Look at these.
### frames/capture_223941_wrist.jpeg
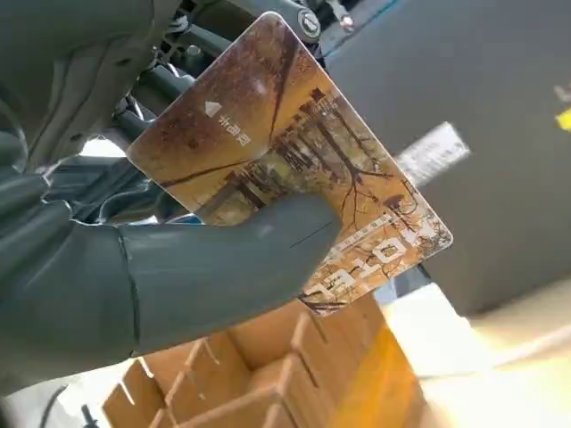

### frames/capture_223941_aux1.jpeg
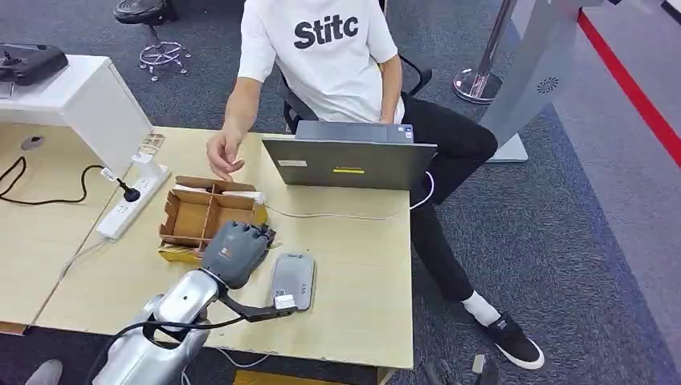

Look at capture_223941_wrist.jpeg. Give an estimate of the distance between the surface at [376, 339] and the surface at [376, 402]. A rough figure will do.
4 cm
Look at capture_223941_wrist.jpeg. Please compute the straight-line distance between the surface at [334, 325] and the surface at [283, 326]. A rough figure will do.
6 cm
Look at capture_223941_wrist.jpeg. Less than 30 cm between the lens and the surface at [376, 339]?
yes
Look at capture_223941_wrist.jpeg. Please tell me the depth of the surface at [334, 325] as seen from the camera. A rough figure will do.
21 cm
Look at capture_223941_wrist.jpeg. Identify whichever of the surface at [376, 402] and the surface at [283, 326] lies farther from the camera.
the surface at [283, 326]
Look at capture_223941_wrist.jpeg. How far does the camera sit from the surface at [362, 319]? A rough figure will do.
25 cm
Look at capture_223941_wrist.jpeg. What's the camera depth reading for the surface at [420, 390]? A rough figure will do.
27 cm
